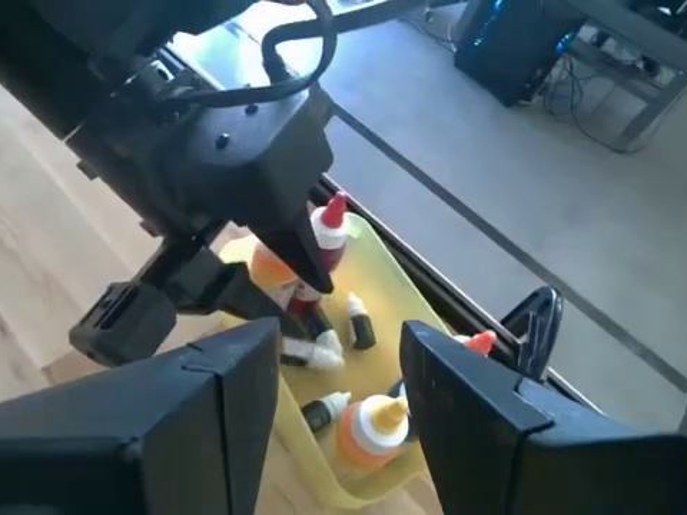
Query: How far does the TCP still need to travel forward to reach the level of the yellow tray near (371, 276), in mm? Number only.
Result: 252
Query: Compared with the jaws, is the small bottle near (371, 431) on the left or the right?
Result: right
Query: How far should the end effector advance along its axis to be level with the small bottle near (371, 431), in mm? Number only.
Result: 93
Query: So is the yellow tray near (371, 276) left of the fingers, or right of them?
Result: right
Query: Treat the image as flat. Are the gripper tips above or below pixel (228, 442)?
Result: above
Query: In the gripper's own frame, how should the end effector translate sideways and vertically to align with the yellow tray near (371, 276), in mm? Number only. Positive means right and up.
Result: 44, -91
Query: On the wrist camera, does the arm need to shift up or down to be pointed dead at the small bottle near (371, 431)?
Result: down
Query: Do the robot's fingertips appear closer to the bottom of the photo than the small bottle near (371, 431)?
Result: no
